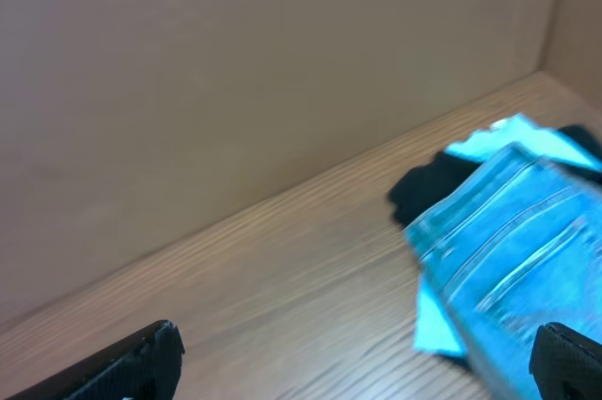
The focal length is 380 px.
Looking at this frame, how far are the fingertips from the jeans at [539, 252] in cm? Just the number. 33.3
